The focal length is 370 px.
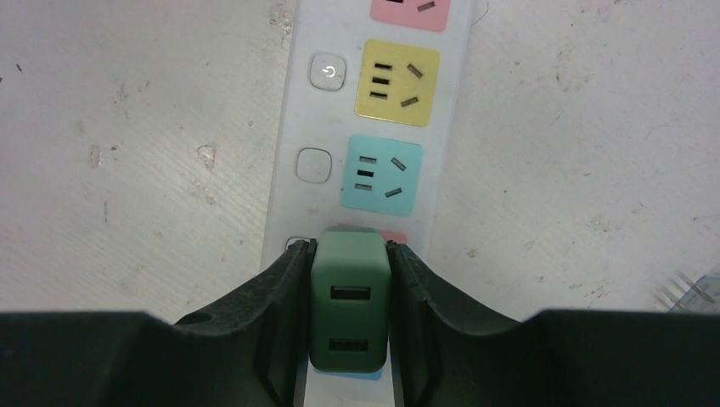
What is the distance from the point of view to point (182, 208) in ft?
0.654

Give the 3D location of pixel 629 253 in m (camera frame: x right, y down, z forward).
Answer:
(0.158, 0.029, 0.212)

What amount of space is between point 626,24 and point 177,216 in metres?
0.263

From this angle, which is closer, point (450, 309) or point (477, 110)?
point (450, 309)

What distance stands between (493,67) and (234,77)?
0.137m

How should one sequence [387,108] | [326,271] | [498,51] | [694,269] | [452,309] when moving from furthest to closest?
[694,269] > [498,51] > [387,108] > [326,271] > [452,309]

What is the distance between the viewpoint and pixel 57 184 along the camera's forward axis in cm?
19.5

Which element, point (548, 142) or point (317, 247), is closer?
point (317, 247)

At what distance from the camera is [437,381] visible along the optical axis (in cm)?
6.0

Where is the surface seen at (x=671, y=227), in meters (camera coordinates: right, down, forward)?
(0.182, 0.014, 0.211)

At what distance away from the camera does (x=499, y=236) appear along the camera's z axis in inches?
8.17

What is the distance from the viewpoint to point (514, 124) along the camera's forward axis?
20.0 cm

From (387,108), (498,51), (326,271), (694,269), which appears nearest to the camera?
(326,271)

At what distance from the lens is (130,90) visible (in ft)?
0.624

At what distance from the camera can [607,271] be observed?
0.213m

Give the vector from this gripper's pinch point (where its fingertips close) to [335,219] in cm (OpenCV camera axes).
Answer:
(-0.7, -1.1, 2.3)

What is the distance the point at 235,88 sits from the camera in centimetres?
19.2

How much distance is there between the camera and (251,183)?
19.9cm

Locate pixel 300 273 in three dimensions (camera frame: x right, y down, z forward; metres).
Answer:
(-0.017, 0.022, 0.115)

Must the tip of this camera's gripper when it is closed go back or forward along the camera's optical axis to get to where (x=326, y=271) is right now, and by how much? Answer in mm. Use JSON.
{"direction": "back", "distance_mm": 31}

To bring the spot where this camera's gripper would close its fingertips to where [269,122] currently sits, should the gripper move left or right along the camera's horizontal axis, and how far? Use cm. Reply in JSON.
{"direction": "left", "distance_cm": 4.3}

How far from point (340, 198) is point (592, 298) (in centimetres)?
16.3

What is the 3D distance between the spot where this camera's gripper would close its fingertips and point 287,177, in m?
0.045

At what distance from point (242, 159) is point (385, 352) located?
12.5cm

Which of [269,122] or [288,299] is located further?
[269,122]

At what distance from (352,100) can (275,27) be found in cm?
6.7

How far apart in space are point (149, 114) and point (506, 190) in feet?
0.644
